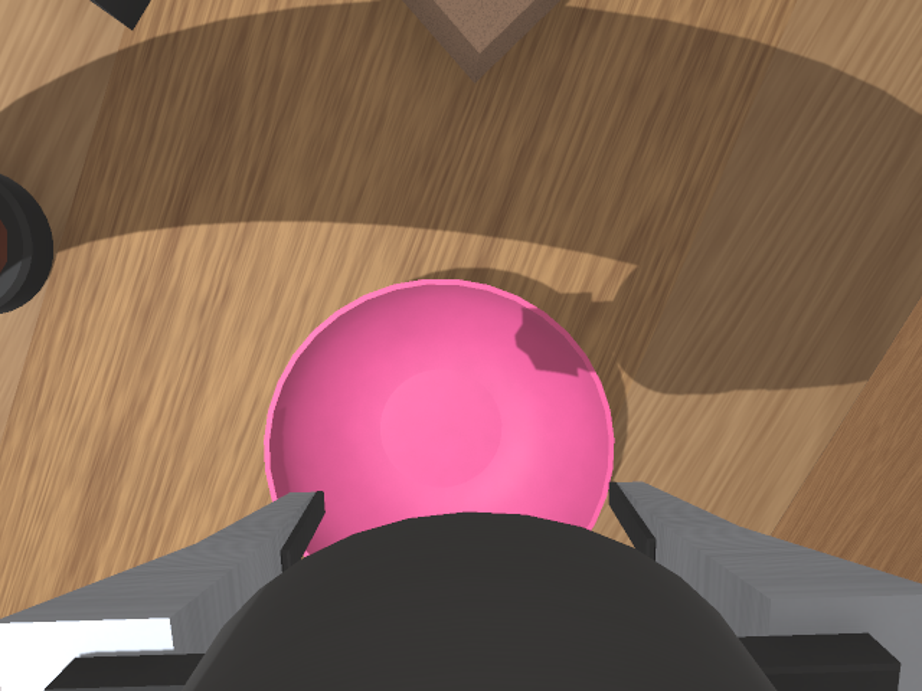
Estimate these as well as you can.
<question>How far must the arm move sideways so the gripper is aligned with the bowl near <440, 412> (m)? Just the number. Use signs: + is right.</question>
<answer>-0.014</answer>
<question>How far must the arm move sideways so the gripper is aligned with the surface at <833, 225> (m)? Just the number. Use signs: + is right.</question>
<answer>0.241</answer>
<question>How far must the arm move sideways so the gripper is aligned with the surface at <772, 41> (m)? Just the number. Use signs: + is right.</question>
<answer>0.192</answer>
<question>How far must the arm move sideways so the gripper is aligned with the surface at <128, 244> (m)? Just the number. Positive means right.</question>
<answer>-0.207</answer>
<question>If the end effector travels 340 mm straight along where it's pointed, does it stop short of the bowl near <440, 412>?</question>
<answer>No</answer>
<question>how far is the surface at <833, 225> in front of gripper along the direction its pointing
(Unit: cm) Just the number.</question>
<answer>22.8</answer>
